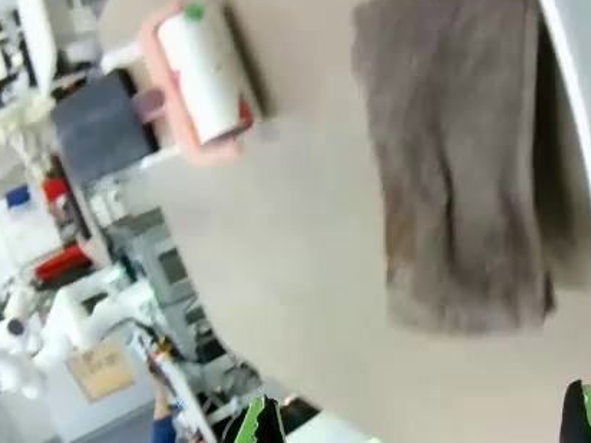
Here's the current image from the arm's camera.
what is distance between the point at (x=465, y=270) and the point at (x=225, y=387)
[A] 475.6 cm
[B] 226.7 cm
[B] 226.7 cm
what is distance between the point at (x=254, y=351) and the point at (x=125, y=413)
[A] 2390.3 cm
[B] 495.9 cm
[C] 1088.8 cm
[B] 495.9 cm
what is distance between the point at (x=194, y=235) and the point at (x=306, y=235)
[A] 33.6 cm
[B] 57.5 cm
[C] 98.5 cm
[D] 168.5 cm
[A] 33.6 cm
